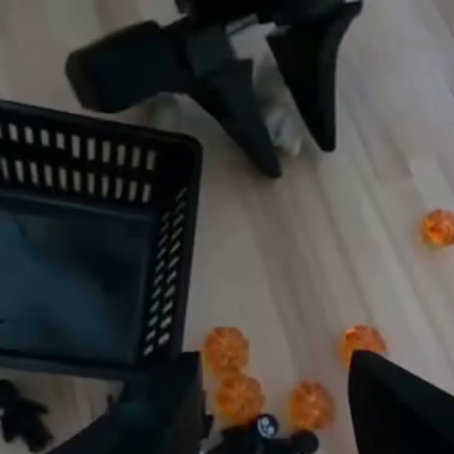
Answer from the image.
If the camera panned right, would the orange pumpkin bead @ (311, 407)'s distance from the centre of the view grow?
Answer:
no
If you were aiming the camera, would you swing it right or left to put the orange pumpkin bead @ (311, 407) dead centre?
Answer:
right
